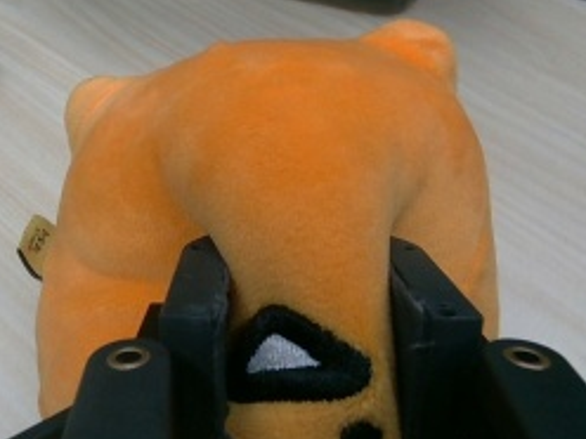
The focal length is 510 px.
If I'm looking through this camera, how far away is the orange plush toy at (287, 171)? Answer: It's about 3.3 inches away.
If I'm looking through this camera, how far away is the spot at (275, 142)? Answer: It's about 3.4 inches away.
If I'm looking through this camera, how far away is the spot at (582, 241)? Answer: It's about 10.3 inches away.
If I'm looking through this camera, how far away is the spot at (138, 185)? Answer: It's about 4.1 inches away.
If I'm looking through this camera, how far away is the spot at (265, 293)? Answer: It's about 3.2 inches away.
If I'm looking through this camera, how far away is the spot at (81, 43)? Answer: It's about 11.6 inches away.
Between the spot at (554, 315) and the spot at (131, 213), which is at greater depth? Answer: Looks like the spot at (554, 315).
